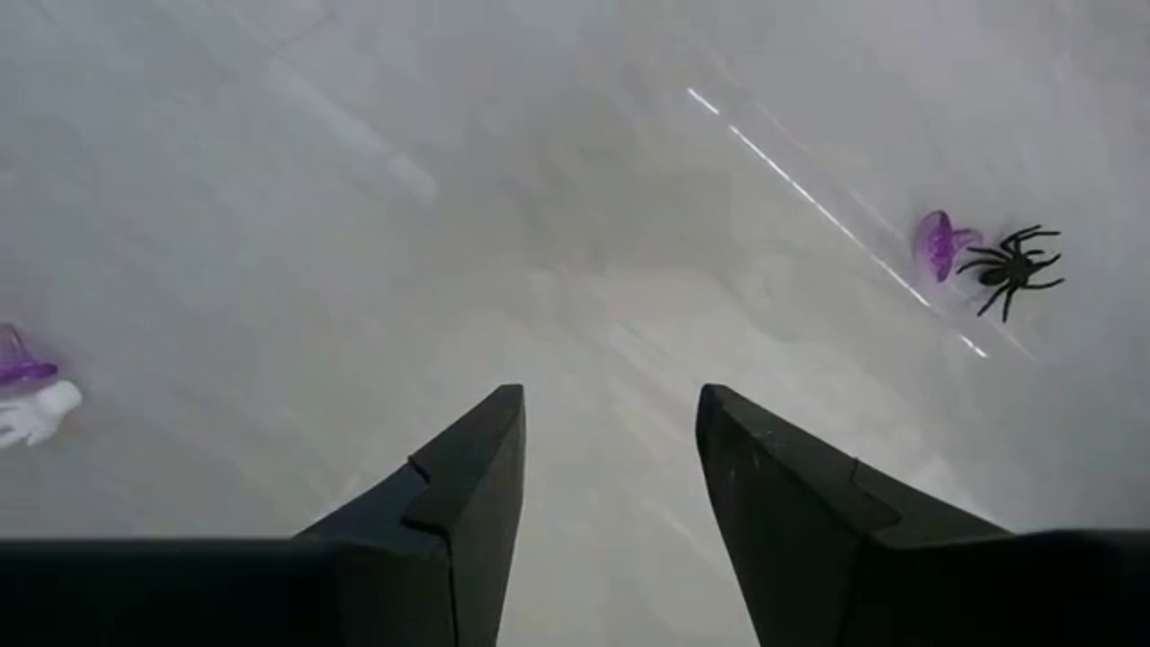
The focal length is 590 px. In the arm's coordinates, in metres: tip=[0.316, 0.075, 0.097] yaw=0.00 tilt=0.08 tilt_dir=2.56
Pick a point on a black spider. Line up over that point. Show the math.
Black spider: at (1012, 266)
Where the gripper would land: (621, 285)
Offset right in the image ≈ 0.136 m
Offset up in the image ≈ 0.007 m
Image right, in the arm's axes = (cos(yaw), sin(yaw)) = (cos(0.00), sin(0.00)) = (1.000, 0.000)
Image up, in the arm's axes = (-sin(yaw), cos(yaw)) = (0.000, 1.000)
Move = offset right · image right + offset up · image up = 0.136 · (1.000, 0.000) + 0.007 · (0.000, 1.000) = (0.136, 0.007) m
New position = tip + move = (0.316, 0.075) + (0.136, 0.007) = (0.452, 0.082) m
Length of the move = √(0.136² + 0.007²) = 0.136 m
Lined up to begin with (within 0.02 m)? 0.136 ≥ 0.02, so no
